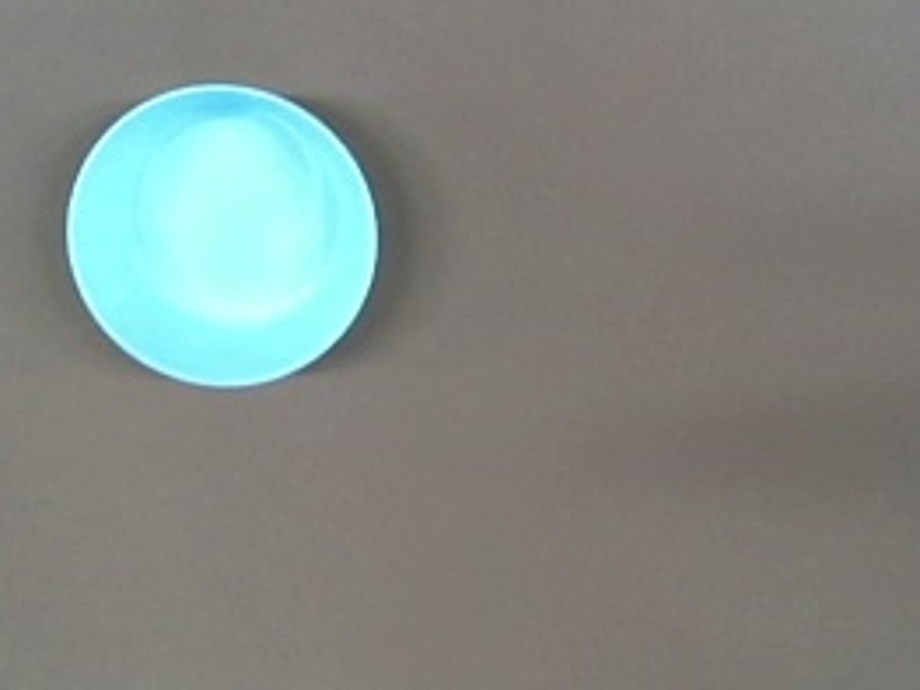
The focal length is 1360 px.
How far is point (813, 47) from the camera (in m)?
0.56
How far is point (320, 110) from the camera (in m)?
0.56
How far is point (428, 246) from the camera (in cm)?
57.6
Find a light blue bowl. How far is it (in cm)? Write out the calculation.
Pixel: (222, 208)
Edges: (68, 236), (376, 236)
Size in pixels = 376 - 68 = 308 px
Physical size ≈ 12.3 cm
Distance = focal length · physical size / size in pixels = 1360 · 12.3 / 308 = 54.3 cm
